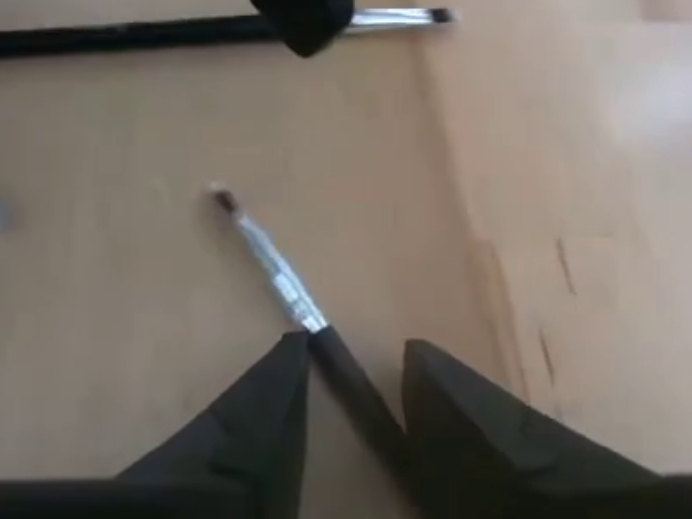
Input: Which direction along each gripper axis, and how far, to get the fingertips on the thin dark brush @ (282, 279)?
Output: Roughly 0.015 m to the left, 0.011 m up and 0.016 m forward.
